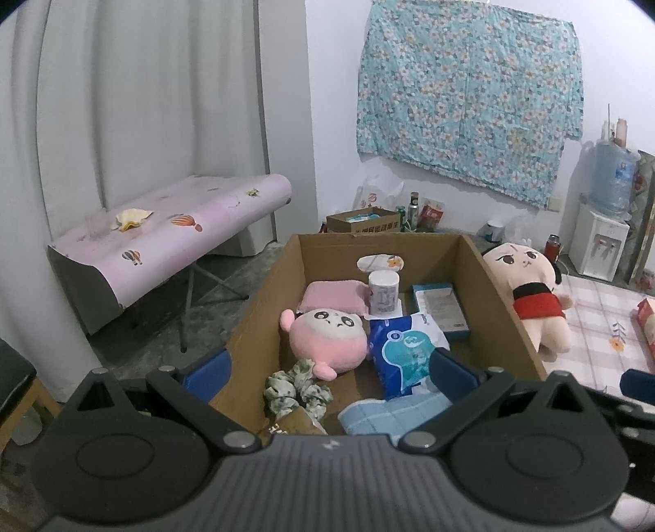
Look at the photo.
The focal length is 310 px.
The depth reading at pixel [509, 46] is 1.06m.
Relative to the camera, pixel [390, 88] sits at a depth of 1.48m.
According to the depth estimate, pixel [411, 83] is 1.42m from the camera.
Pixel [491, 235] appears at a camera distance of 1.59m.
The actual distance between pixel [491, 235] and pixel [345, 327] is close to 1.57m.
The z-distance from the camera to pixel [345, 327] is 0.36m.
